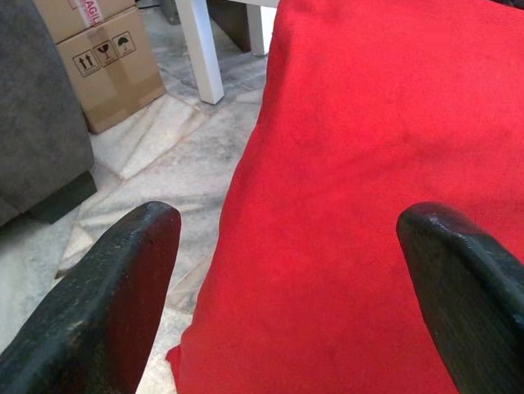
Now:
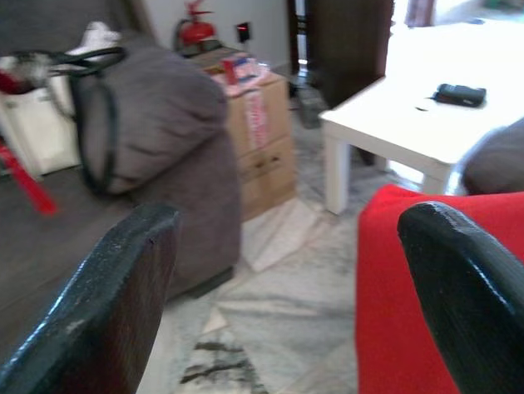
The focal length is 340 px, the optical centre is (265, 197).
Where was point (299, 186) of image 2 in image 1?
[169, 82]
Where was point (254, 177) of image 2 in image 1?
[102, 66]
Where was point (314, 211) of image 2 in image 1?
[189, 105]
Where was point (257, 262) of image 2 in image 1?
[126, 169]
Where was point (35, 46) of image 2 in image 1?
out of view
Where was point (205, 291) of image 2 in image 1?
[61, 211]
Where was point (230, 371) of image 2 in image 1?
hidden
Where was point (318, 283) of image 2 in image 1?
[199, 175]
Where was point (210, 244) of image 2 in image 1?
[37, 139]
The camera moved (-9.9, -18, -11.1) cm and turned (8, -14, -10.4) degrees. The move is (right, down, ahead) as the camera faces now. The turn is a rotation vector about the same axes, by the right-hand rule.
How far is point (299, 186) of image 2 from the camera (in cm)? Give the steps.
In image 1: (169, 82)
Lens distortion: small
Without the rotation = (169, 82) rotated by (-8, 14, 10.4) degrees = (273, 128)
Parallax in y = 128 − 186 = -58 px
Pixels from centre = 128 − 197 = -69 px
Depth = (focal length × move down − pixels from centre × move ahead) ÷ parallax = (340 × (-18) − (-69) × (-11.1)) ÷ (-58) = (-6120 − 765.9) ÷ (-58) = -6885.9 ÷ (-58) = 118.7 cm
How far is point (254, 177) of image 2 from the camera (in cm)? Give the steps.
In image 1: (102, 66)
Lens distortion: small
Without the rotation = (102, 66) rotated by (-8, 14, 10.4) degrees = (218, 108)
Parallax in y = 108 − 177 = -69 px
Pixels from centre = 108 − 197 = -89 px
Depth = (focal length × move down − pixels from centre × move ahead) ÷ parallax = (340 × (-18) − (-89) × (-11.1)) ÷ (-69) = (-6120 − 987.9) ÷ (-69) = -7107.9 ÷ (-69) = 103.0 cm
